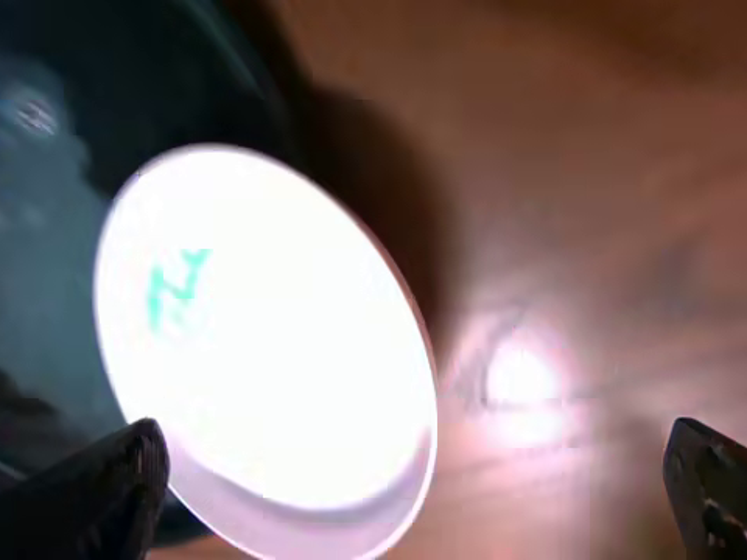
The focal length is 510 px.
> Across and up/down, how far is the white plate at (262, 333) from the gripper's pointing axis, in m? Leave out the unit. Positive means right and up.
-0.070, -0.052
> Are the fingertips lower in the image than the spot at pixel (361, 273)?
yes
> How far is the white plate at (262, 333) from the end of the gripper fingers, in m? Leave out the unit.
0.160
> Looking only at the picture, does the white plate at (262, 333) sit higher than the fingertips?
yes
